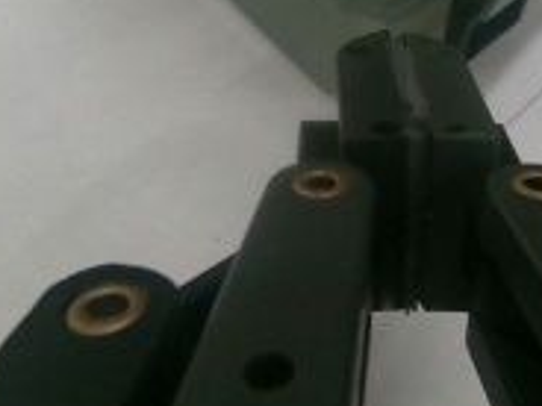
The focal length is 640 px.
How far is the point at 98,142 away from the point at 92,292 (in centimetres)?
6.8

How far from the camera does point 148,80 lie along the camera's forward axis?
0.137m

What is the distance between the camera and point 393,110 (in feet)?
0.284

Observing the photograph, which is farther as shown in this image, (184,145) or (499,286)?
(184,145)

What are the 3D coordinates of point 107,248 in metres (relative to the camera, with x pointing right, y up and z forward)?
(-0.029, -0.008, 0.122)

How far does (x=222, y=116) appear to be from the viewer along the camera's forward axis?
13.5 cm

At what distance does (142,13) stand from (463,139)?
9.0cm

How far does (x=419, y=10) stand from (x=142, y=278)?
7.7cm

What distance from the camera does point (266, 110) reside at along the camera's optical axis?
13.6cm

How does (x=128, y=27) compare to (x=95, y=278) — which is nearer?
(x=95, y=278)

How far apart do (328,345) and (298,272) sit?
0.011 metres

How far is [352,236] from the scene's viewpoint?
7.0 cm

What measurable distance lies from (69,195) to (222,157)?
0.029m

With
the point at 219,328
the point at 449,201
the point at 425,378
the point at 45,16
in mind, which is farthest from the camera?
the point at 45,16

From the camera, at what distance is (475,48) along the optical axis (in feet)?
0.447

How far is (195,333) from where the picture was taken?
0.069 metres

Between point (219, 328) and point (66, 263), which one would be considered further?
point (66, 263)

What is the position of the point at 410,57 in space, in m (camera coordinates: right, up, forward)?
(0.022, 0.023, 0.099)

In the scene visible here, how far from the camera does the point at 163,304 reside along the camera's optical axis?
0.065 m

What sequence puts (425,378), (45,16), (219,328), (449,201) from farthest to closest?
(45,16) → (425,378) → (449,201) → (219,328)

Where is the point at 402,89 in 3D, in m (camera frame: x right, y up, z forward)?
(0.019, 0.017, 0.091)

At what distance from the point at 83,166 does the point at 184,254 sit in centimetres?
2.7

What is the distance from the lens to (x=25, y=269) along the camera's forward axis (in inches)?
4.70
